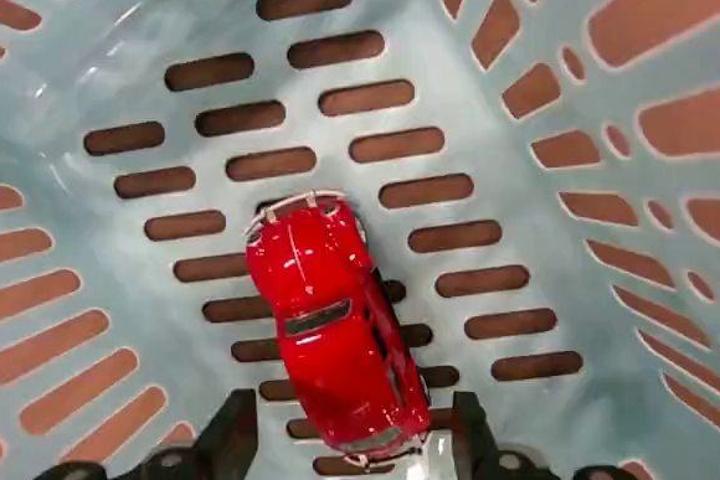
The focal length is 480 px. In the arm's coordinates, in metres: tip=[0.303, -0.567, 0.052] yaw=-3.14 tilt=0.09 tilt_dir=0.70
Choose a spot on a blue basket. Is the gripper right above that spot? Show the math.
Blue basket: at (566, 210)
Where the gripper would land: (357, 406)
Gap right in the picture ≈ 0.072 m
Gap up in the picture ≈ 0.062 m
Picture right, in the arm's axes = (cos(yaw), sin(yaw)) = (cos(-3.14), sin(-3.14)) = (-1.000, -0.002)
Picture up, in the arm's axes = (-sin(yaw), cos(yaw)) = (0.002, -1.000)
Move = gap right × picture right + gap up × picture up = 0.072 × (-1.000, -0.002) + 0.062 × (0.002, -1.000) = (-0.072, -0.062) m
Goal = tip + move = (0.303, -0.567) + (-0.072, -0.062) = (0.231, -0.629) m
Distance to move = √((-0.072)² + (-0.062)²) = 0.095 m
Lined up (within 0.02 m)? 0.095 ≥ 0.02, so no
